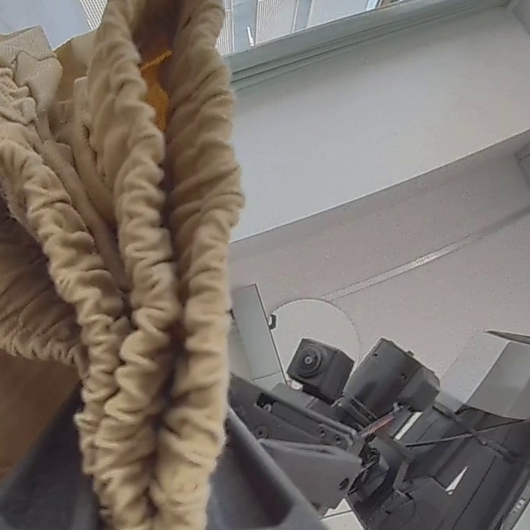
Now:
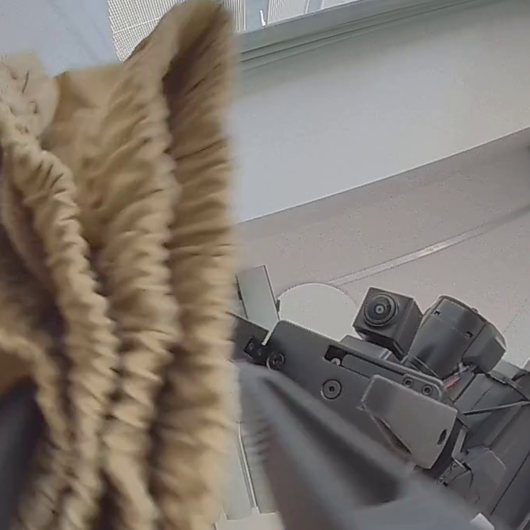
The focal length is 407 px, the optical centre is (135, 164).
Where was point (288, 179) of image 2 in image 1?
[276, 198]
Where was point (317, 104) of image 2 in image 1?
[303, 122]
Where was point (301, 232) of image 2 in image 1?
[292, 249]
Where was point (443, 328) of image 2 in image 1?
[381, 369]
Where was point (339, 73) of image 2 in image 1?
[324, 91]
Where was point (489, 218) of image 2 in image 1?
[480, 227]
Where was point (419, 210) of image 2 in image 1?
[409, 222]
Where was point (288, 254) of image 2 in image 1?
[280, 271]
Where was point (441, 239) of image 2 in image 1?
[432, 250]
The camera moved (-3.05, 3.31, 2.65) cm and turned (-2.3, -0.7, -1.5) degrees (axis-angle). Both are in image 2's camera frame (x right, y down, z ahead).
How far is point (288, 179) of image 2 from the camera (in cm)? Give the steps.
Same point in image 1: (276, 198)
Lens distortion: too large to triangulate
Depth ≈ 186.7 cm
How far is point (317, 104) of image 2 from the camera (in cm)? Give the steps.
Same point in image 1: (303, 122)
Lens distortion: too large to triangulate
Depth ≈ 189.0 cm
